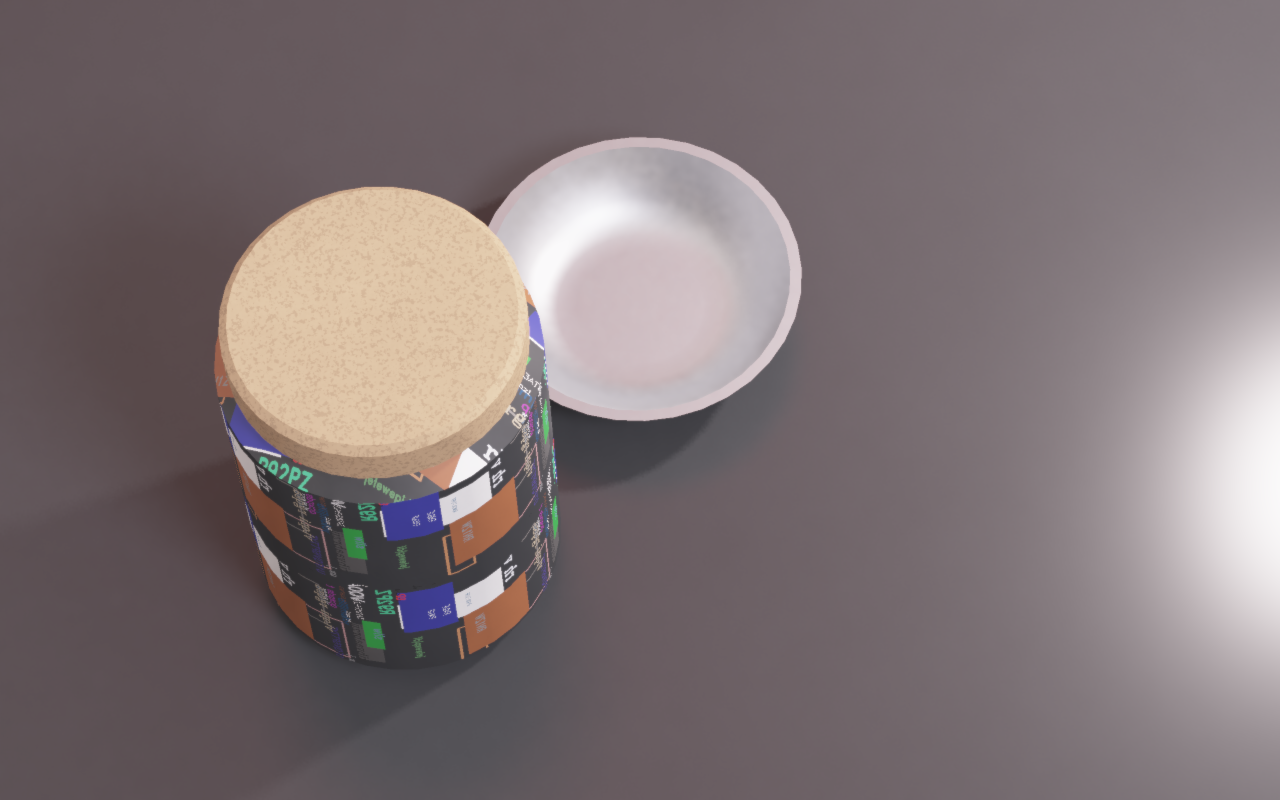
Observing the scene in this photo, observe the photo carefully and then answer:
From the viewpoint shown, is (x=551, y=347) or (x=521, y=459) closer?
(x=521, y=459)

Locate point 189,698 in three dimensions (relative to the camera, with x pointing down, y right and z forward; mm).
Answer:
(77, -116, 1000)

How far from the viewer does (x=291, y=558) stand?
958 millimetres

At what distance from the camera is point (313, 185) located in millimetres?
1071

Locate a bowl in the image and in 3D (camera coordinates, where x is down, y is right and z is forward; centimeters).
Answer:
[651,275], at (-3.4, 0.3, 105.1)

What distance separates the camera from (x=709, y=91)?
1.082m

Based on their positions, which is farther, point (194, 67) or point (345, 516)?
point (194, 67)

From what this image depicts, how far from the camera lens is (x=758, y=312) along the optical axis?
3.406 feet

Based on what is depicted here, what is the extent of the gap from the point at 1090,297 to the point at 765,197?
9.2 cm

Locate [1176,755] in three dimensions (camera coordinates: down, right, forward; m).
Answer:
(0.090, 0.136, 0.986)

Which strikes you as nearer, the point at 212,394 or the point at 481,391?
the point at 481,391

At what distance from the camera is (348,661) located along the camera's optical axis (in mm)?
1004

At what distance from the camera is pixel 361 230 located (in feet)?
3.027

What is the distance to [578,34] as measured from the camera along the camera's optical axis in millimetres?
1092

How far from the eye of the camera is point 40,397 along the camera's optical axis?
1.042m

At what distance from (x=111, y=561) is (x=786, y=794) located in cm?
18.8

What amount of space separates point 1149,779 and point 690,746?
0.117 metres

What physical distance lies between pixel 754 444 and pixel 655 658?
0.220 ft
